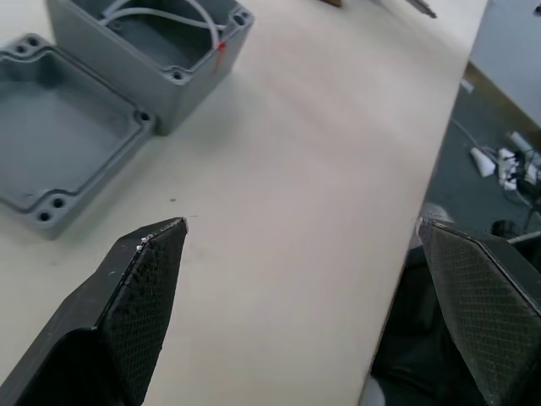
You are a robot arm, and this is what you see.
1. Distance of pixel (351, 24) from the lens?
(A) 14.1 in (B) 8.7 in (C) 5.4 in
A
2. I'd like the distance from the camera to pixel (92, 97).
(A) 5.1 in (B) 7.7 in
B
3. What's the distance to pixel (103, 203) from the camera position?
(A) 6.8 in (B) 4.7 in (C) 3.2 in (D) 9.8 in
A
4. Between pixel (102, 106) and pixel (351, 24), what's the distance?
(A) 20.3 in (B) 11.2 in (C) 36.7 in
B
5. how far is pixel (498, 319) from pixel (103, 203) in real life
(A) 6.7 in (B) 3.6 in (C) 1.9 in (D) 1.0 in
A
